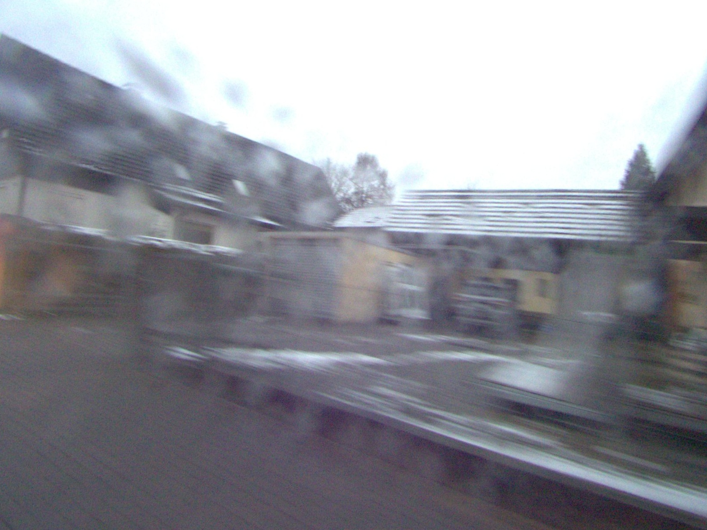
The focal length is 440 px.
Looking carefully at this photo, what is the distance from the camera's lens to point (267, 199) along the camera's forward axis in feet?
84.5

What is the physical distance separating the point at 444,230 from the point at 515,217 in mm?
2960

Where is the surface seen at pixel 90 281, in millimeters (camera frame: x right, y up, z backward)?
(-5437, -336, -9171)

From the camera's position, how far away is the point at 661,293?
1830 centimetres

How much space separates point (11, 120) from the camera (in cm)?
1658

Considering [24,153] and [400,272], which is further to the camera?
[24,153]

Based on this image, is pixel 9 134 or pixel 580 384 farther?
pixel 9 134

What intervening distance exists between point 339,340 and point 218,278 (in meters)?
4.16

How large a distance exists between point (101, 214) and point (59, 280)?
11.0 meters

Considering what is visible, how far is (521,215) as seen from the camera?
18176 millimetres

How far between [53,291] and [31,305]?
45cm

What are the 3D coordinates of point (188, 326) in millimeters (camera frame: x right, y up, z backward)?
(-1930, -695, -5139)

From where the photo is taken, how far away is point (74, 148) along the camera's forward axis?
17.8 m

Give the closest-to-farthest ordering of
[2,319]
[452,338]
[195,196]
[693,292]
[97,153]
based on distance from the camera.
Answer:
1. [2,319]
2. [452,338]
3. [693,292]
4. [97,153]
5. [195,196]

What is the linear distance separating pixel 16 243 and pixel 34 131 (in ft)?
38.5

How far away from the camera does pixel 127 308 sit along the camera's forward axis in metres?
9.64

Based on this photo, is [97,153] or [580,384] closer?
[580,384]

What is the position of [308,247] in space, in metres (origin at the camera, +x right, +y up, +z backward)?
(-1.29, 0.47, -12.67)

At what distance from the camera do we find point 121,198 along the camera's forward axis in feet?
62.3

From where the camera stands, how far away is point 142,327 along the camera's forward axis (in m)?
5.42

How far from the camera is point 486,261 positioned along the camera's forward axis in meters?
19.0

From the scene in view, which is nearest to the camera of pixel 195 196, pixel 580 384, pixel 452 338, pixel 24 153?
pixel 580 384

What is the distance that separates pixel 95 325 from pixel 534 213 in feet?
53.2
